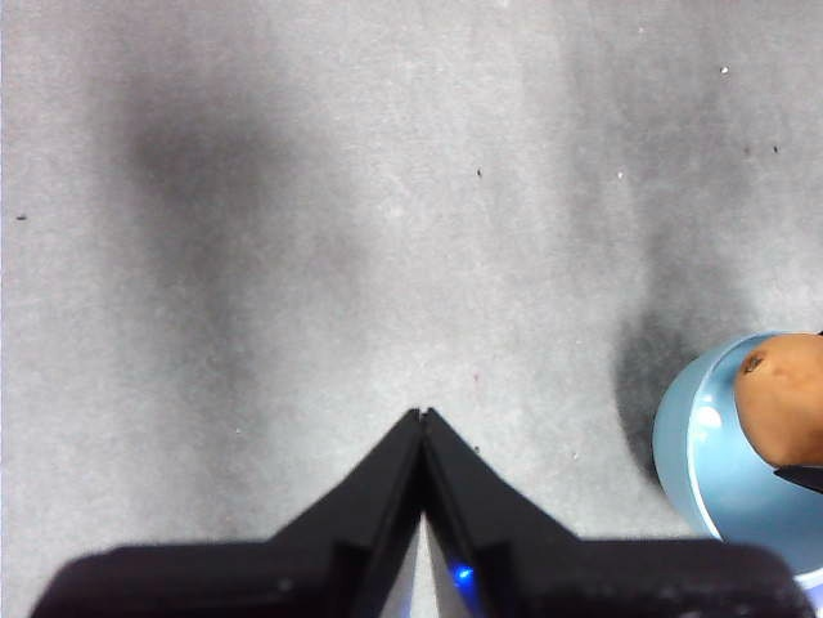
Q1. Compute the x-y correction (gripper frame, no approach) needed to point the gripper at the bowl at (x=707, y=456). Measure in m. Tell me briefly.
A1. The gripper should go 0.164m to the right and 0.126m down.

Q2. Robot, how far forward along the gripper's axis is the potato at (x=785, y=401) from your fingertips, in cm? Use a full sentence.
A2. The approach-axis offset between the TCP and the potato at (x=785, y=401) is 12.5cm.

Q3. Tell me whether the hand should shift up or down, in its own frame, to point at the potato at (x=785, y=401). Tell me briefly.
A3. Shift down.

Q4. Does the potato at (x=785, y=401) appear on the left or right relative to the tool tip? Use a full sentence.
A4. In this image, the potato at (x=785, y=401) sits on the gripper's right.

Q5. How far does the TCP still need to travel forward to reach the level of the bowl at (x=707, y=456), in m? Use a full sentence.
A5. The along-axis distance from the fingertips to the bowl at (x=707, y=456) works out to 0.182m.

